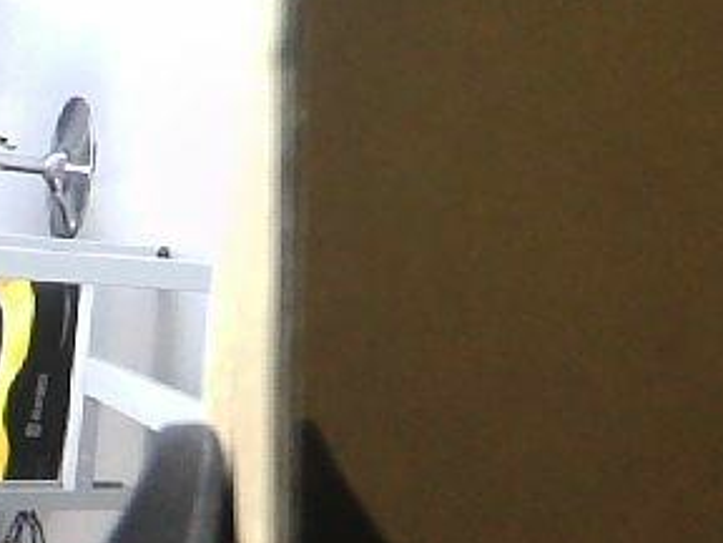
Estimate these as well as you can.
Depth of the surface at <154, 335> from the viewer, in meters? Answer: 3.070 meters from the camera.
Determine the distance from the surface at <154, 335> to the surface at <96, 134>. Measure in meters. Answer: Looks like 0.684 meters.
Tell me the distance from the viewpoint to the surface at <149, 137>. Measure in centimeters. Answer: Somewhere near 309.9 centimeters.
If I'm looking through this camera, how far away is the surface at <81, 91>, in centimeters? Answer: Roughly 356.9 centimeters.
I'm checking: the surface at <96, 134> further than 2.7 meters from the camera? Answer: Yes
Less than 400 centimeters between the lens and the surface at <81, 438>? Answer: Yes
